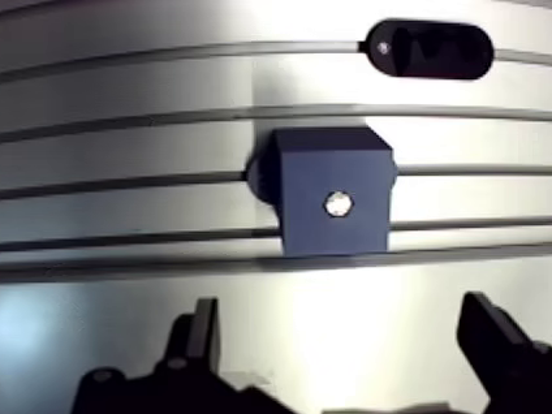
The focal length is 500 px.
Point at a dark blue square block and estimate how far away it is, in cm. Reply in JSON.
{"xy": [333, 159], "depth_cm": 31.6}
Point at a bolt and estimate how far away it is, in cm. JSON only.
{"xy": [337, 205], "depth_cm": 32.8}
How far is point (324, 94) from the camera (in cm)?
36.3
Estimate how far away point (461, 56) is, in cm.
32.7
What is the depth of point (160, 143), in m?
0.38
